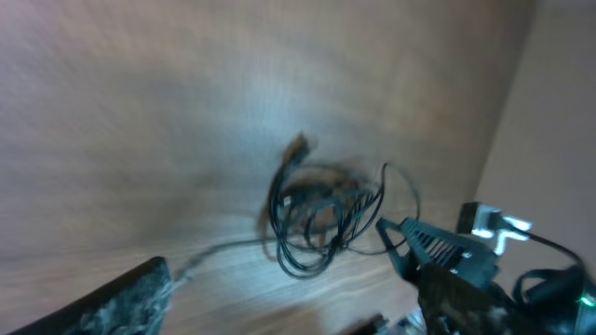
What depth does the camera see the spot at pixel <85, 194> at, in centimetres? About 18.1 centimetres
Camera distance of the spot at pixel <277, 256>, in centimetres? About 31.8 centimetres
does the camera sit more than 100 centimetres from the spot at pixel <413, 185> No
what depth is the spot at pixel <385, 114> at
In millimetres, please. About 382 millimetres
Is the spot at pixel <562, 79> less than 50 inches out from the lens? Yes
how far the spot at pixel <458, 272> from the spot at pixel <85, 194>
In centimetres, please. About 30.7 centimetres
